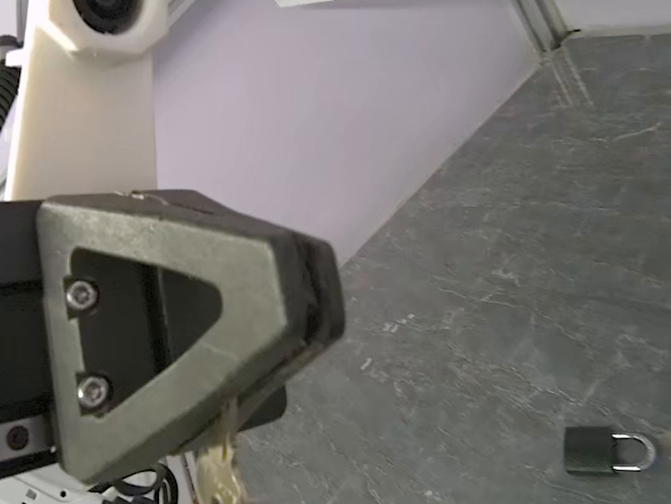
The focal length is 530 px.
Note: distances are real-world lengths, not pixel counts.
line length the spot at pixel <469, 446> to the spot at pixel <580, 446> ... 0.085 m
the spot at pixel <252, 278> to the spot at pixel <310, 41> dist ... 0.678 m
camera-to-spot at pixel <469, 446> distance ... 0.482 m
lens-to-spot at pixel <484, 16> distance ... 0.813 m
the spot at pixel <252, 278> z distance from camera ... 0.083 m
